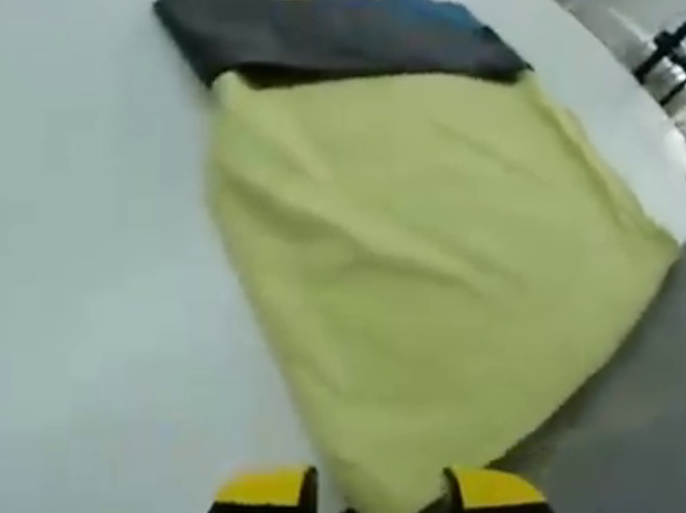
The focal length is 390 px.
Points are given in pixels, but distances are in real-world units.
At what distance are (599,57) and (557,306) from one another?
0.66m

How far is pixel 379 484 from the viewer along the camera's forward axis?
0.13 m

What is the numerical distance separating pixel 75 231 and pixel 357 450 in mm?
155

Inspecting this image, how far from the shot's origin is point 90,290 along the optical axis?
137 mm

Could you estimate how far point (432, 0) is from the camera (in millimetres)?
374

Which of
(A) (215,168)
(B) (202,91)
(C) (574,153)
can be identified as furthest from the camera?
(C) (574,153)

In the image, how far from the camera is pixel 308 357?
14.6 centimetres

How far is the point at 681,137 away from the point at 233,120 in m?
0.84

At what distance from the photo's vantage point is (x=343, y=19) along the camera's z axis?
285 millimetres

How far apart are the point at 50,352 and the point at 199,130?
5.19 inches

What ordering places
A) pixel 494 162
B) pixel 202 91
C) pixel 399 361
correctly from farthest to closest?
1. pixel 494 162
2. pixel 202 91
3. pixel 399 361

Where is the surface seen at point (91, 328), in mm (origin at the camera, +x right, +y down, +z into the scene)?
(-102, 25, 130)

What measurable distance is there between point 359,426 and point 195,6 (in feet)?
1.06

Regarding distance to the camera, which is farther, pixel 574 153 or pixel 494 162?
pixel 574 153

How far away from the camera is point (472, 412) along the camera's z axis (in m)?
0.15

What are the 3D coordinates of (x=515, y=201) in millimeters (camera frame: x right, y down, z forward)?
(110, -38, 229)

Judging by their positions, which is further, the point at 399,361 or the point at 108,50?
the point at 108,50

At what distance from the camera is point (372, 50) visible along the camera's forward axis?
0.880 ft

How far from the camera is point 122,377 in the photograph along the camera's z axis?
0.410 feet

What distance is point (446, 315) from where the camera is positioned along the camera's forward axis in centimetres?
17.3

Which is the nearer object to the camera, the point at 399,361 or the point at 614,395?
the point at 399,361

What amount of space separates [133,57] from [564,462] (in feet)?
1.18

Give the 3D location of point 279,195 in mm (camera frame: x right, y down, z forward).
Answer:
(-29, -28, 174)
